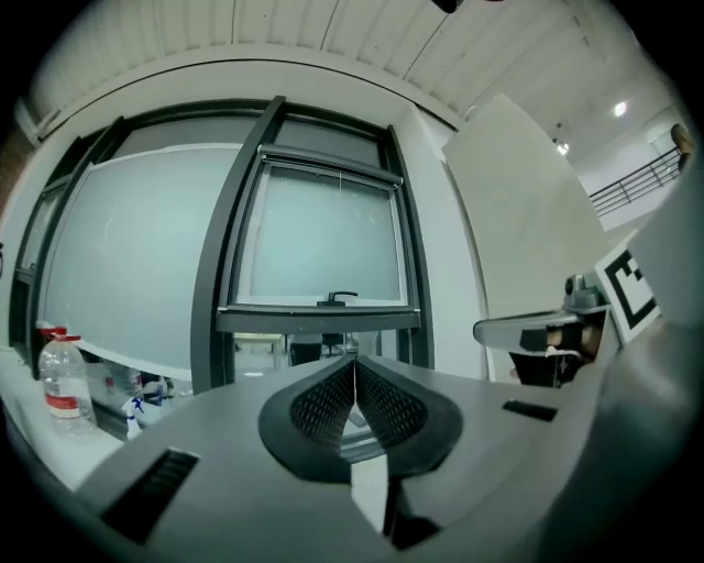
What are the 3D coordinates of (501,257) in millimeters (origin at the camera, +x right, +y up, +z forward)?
(488, 70, 436)

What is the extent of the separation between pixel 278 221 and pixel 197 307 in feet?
1.586

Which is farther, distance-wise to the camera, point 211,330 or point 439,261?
point 439,261

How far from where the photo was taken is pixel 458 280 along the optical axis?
0.601m

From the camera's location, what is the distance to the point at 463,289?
57.4cm

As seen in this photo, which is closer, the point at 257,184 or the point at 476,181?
the point at 476,181

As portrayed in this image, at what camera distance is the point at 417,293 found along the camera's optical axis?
0.774 meters

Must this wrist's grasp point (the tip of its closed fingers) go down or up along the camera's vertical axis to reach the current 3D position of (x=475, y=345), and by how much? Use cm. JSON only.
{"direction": "down", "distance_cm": 18.4}

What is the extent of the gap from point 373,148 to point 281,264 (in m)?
1.263

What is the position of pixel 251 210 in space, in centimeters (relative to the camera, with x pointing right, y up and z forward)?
(-44.5, 30.4, 64.0)

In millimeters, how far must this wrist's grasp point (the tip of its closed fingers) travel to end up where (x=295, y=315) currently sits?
520

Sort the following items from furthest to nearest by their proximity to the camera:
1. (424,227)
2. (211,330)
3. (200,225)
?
1. (424,227)
2. (200,225)
3. (211,330)

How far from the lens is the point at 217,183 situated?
0.612m

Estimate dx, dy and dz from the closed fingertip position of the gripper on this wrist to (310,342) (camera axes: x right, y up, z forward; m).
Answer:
(-0.179, -0.211, 0.545)

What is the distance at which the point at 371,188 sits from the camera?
95.1cm

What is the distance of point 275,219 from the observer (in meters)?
0.699

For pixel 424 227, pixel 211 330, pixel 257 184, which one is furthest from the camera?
pixel 424 227

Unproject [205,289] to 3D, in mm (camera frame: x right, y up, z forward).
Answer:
(-486, -35, 445)

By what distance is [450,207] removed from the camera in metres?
0.642

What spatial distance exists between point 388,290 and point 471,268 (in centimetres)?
39.3

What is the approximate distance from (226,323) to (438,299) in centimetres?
85.7

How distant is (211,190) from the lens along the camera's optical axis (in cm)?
59.7

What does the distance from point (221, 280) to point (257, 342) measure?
281mm

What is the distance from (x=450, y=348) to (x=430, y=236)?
52.7 cm

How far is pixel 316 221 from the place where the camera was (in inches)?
30.25

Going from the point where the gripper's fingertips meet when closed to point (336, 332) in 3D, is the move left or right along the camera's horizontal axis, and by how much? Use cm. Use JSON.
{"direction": "left", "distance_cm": 6.9}

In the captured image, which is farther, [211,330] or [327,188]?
[327,188]
